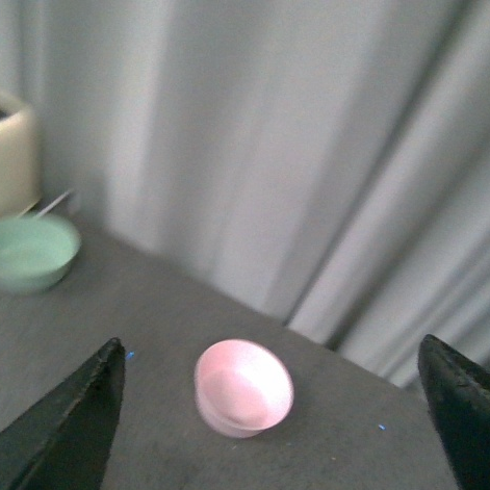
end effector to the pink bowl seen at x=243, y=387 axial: 11.6 in
